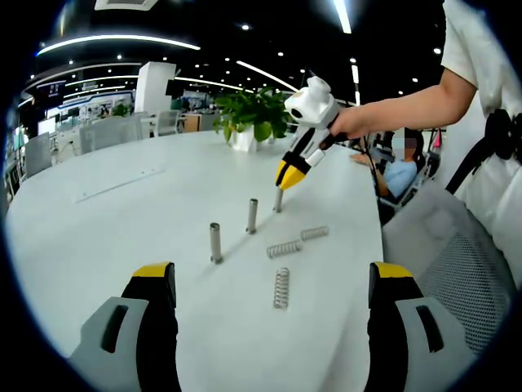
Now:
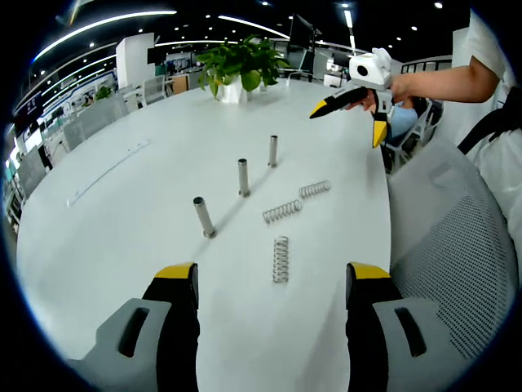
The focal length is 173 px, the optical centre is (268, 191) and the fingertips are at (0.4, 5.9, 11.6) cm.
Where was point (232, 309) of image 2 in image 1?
[234, 327]
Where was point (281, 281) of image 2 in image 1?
[281, 307]
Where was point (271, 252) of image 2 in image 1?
[273, 282]
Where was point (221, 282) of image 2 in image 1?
[227, 303]
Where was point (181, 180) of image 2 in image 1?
[192, 209]
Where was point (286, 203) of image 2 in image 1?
[289, 242]
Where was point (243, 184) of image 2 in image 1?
[251, 222]
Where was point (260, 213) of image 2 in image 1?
[264, 248]
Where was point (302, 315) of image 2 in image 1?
[300, 338]
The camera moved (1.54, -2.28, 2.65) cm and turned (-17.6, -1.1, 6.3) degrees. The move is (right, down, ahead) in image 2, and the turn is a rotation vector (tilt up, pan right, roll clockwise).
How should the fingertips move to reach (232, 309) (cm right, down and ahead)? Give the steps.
Same point in image 1: (234, 327)
Lens distortion: too large to triangulate
Depth ≈ 13.6 cm
Right of the camera ≈ -3.5 cm
Down from the camera ≈ 11.5 cm
From the fingertips = (right, down, depth) − fingertips = (-3.5, 11.5, 13.6) − (0.4, 5.9, 11.6) = (-3.9, 5.6, 2.0) cm
Between the fingers? no
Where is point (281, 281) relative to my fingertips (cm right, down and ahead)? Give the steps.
Same point in image 1: (281, 307)
Lens distortion: too large to triangulate
Depth ≈ 16.2 cm
Right of the camera ≈ 1.4 cm
Down from the camera ≈ 9.4 cm
From the fingertips = (right, down, depth) − fingertips = (1.4, 9.4, 16.2) − (0.4, 5.9, 11.6) = (1.0, 3.5, 4.6) cm
Between the fingers? no
